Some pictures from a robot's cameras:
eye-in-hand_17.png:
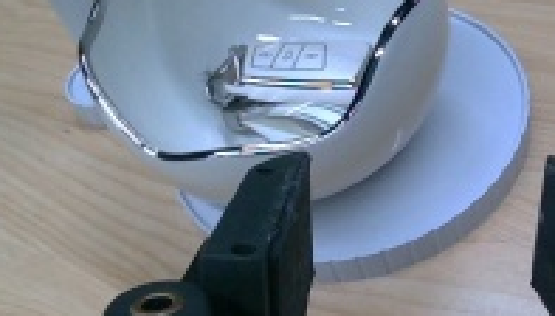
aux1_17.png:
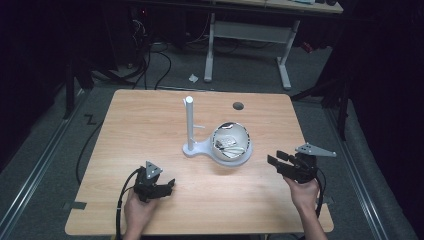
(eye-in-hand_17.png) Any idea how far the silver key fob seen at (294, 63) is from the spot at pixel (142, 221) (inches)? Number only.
4.0
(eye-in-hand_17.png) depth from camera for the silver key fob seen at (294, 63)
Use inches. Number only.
10.6
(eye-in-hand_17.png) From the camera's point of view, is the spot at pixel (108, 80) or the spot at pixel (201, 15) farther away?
spot at pixel (201, 15)
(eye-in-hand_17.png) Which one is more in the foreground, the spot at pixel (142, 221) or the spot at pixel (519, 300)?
spot at pixel (519, 300)
